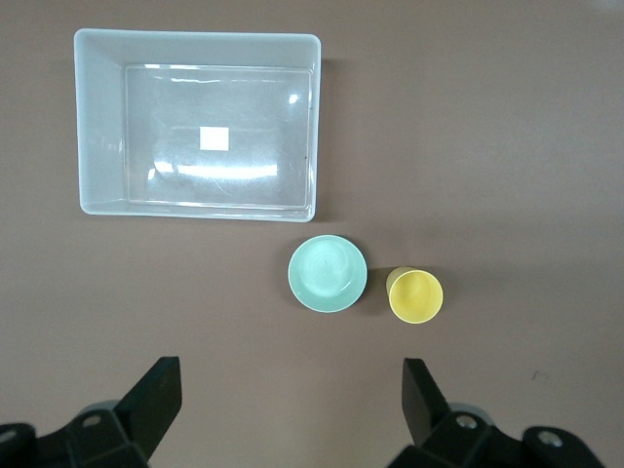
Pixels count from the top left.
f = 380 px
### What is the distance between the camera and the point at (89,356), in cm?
approximately 63.5 cm

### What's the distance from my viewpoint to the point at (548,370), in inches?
approximately 24.7 in

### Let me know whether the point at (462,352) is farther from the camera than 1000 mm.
no

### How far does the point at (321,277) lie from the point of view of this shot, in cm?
approximately 61.5 cm

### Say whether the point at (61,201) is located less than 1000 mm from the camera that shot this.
yes

